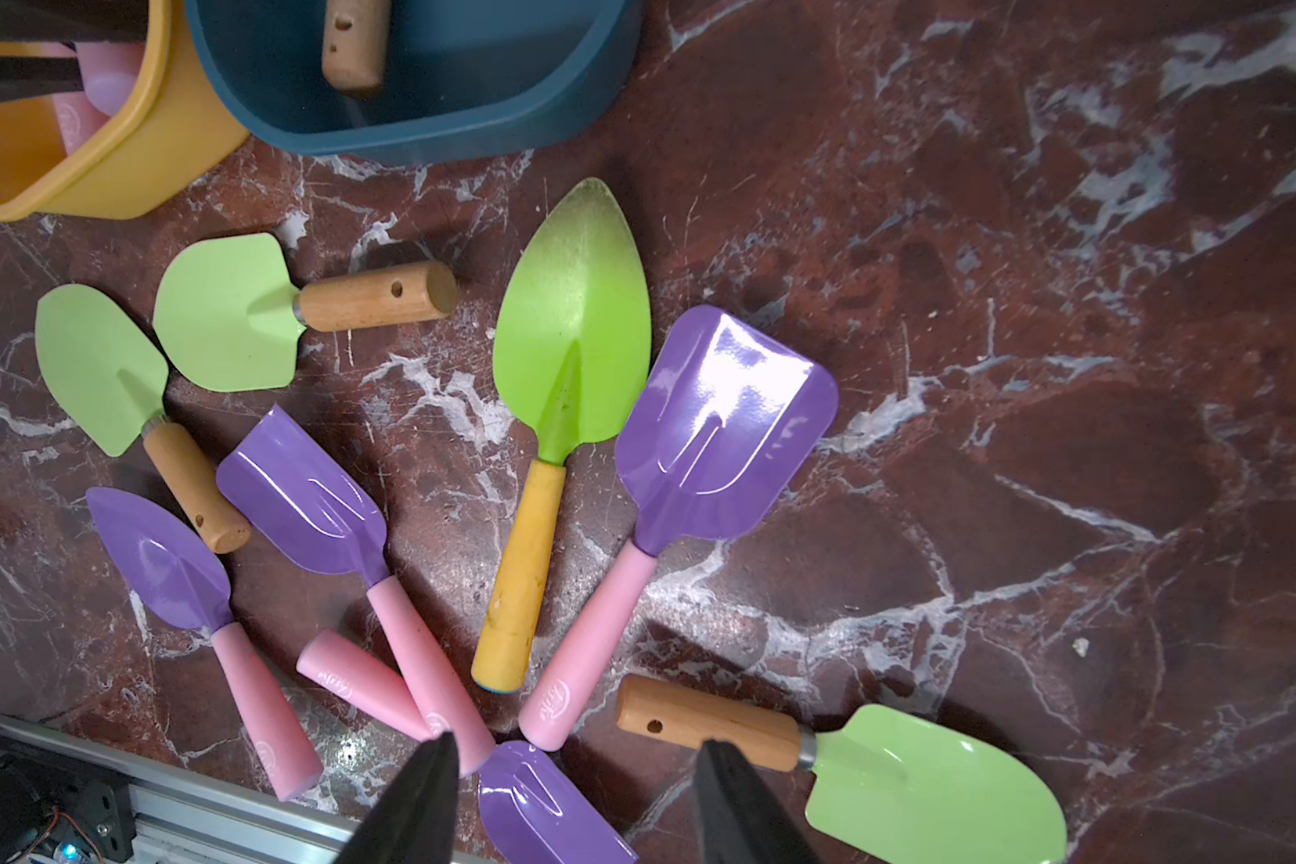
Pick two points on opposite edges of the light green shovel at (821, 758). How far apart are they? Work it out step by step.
Physical size ≈ 19.7 cm
Endpoints: (622, 681), (1064, 852)
Size in the image = √((1064 - 622)² + (852 - 681)²) = 474 px
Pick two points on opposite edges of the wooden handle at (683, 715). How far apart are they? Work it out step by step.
Physical size ≈ 8.2 cm
Endpoints: (618, 699), (799, 746)
Size in the image = √((799 - 618)² + (746 - 699)²) = 187 px
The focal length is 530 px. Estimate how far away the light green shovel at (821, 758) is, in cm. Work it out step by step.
Depth = focal length · physical size / size in the image = 530 · 19.7 / 474 = 22.0 cm
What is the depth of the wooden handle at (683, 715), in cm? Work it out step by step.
Depth = focal length · physical size / size in the image = 530 · 8.2 / 187 = 23.2 cm
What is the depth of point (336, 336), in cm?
27.5
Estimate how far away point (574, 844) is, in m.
0.284
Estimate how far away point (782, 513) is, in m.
0.232
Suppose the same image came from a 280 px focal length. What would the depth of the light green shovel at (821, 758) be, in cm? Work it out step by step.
Depth = focal length · physical size / size in the image = 280 · 19.7 / 474 = 11.6 cm
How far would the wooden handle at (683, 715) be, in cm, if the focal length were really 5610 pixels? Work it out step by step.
Depth = focal length · physical size / size in the image = 5610 · 8.2 / 187 = 246.0 cm
